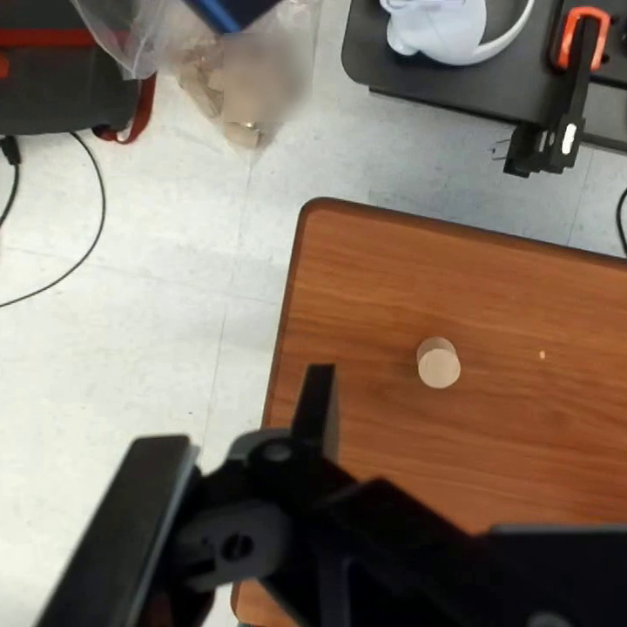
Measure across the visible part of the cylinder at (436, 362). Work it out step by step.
Real size ≈ 2.9 cm
Edges: (417, 365), (459, 360)
Size in the image = sqrt((459 - 417)^2 + (365 - 360)^2) = 42 px
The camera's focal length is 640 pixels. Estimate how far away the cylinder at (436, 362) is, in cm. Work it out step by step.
Depth = focal length * real size / size in the image = 640 * 2.9 / 42 = 44.2 cm
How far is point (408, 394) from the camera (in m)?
0.48
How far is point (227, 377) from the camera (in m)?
1.31
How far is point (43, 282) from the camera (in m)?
1.26
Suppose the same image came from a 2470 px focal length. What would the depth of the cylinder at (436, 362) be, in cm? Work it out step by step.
Depth = focal length * real size / size in the image = 2470 * 2.9 / 42 = 170.5 cm
